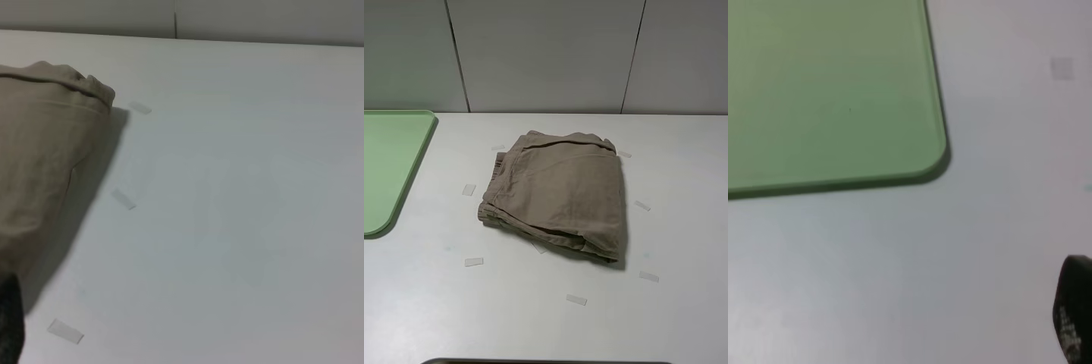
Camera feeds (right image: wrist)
Question: Is the tray seen at (804, 98) further left than the gripper is?
[1] No
[2] Yes
Answer: 2

Question: From this vantage point, how far off is the tray seen at (804, 98)?
[1] 30.3 in
[2] 17.9 in
Answer: 2

